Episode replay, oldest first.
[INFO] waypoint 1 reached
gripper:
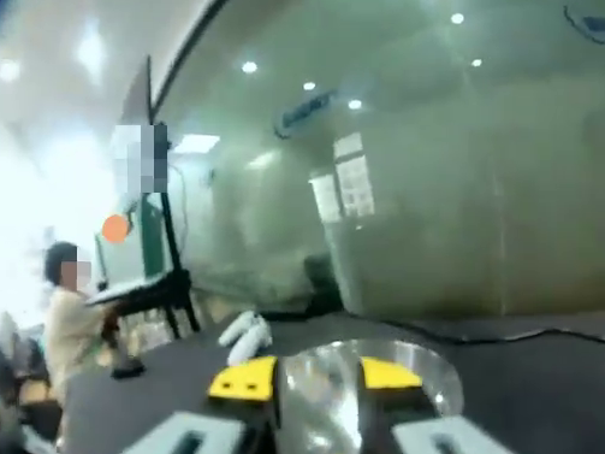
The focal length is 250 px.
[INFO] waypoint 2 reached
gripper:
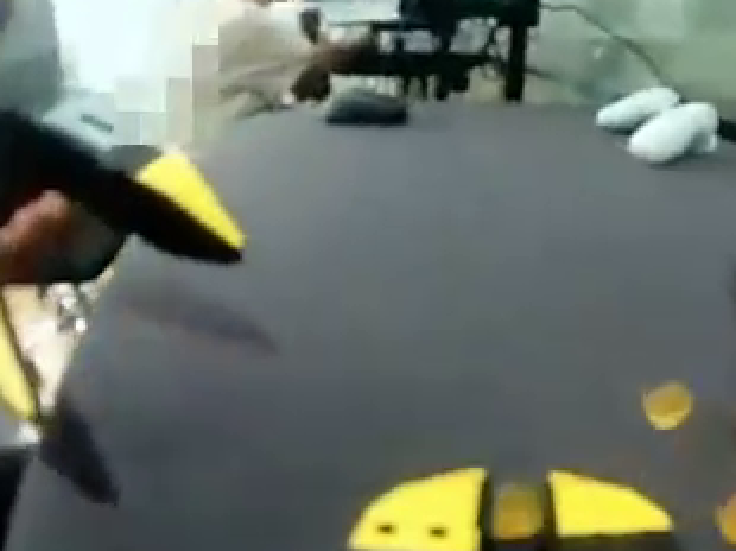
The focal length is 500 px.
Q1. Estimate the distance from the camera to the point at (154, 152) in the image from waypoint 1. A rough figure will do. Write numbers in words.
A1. five hundred twenty-four millimetres

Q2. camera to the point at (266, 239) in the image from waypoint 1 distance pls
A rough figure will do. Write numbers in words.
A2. eight hundred thirty-three millimetres

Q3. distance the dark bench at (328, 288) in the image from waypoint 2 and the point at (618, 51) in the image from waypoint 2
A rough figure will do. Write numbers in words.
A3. nine hundred sixty-eight millimetres

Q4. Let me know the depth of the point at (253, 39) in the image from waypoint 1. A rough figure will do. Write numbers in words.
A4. seven hundred fifteen millimetres

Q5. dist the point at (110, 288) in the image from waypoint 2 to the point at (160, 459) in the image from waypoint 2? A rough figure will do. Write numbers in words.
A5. one hundred twenty-three millimetres

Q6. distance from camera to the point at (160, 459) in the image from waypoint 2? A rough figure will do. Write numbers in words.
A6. one hundred thirty-seven millimetres

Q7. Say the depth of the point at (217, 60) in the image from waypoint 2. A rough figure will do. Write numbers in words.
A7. one thousand two hundred thirteen millimetres

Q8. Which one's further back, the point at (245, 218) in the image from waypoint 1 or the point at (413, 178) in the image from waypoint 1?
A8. the point at (245, 218) in the image from waypoint 1

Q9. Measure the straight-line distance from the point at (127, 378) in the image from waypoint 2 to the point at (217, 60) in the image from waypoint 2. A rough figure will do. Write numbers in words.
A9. one thousand two hundred forty-three millimetres

